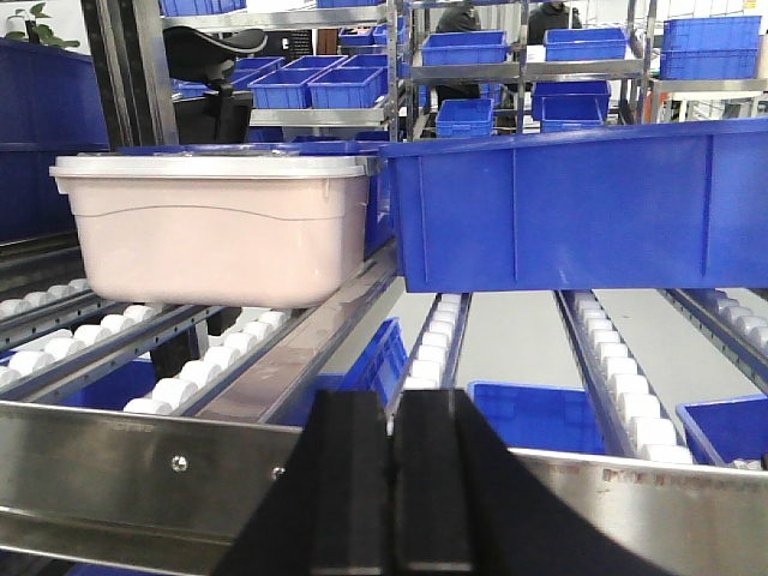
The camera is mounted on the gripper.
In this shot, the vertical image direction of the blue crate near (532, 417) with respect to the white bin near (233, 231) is down.
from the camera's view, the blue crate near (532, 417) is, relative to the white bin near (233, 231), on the right.
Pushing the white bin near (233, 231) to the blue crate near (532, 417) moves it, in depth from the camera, farther
